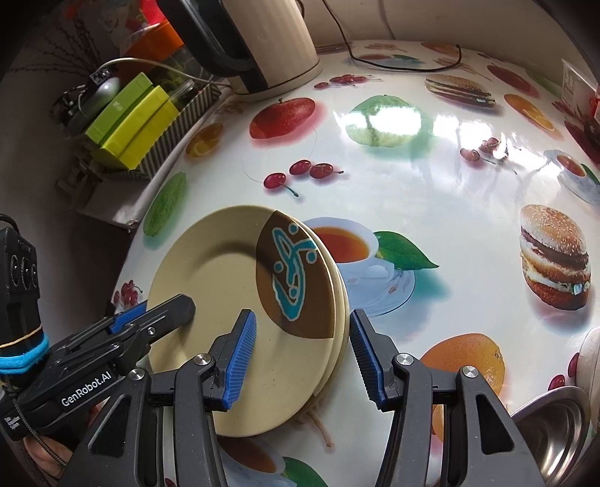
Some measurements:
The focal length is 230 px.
So how far away from us is point (x=438, y=87) in this picture? I need it in inches. Use a full sentence.
=> The estimated depth of point (x=438, y=87) from the camera is 7.1 inches.
Tell me how far into the scene point (x=328, y=354) sits, measured from the camera. I need it in inches. Use a full sentence.
=> Point (x=328, y=354) appears at a camera distance of 3.6 inches.
Which is the closer of the two, point (x=339, y=86) or point (x=152, y=123)? Use a full sentence.
=> Comparing point (x=339, y=86) with point (x=152, y=123), the nearer to the camera is point (x=339, y=86).
how much farther is point (x=178, y=291) compared to point (x=318, y=450)
I need it in inches. Use a full sentence.
=> Point (x=178, y=291) is more remote from the camera than point (x=318, y=450) by 2.0 inches.
What's the camera's distance to point (x=388, y=247)? I need it in inches. Use a full sentence.
=> The distance from the camera to point (x=388, y=247) comes out to 5.5 inches.
In three-dimensional space, how far apart are point (x=318, y=450) and point (x=328, y=354)? I need it in inches. Use a full sentence.
=> The distance of point (x=318, y=450) from point (x=328, y=354) is about 3.1 inches.
